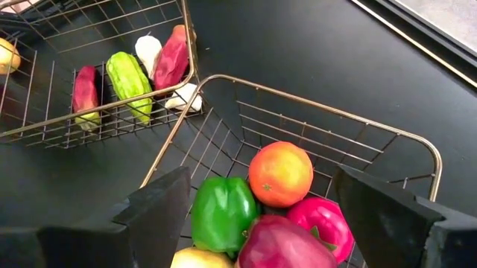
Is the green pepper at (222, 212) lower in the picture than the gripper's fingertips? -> yes
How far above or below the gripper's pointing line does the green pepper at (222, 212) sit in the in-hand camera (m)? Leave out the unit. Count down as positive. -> 0.105
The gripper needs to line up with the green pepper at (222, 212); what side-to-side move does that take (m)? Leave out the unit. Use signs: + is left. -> 0.032
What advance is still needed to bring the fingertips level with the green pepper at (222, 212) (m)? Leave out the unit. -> 0.106
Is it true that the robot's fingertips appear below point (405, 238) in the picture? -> no
